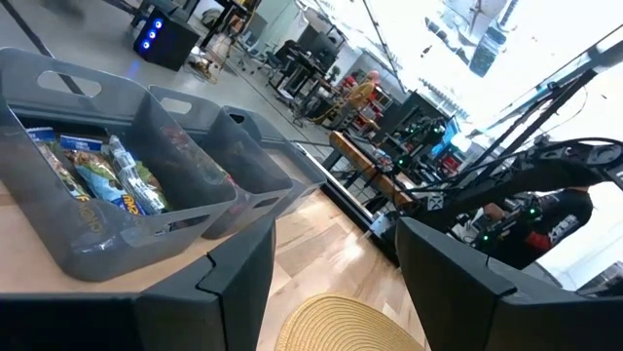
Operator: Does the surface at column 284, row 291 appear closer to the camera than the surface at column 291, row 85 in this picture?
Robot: Yes
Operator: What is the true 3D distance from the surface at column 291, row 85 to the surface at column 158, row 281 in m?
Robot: 4.26 metres
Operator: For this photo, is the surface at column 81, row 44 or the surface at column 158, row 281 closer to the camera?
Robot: The surface at column 158, row 281
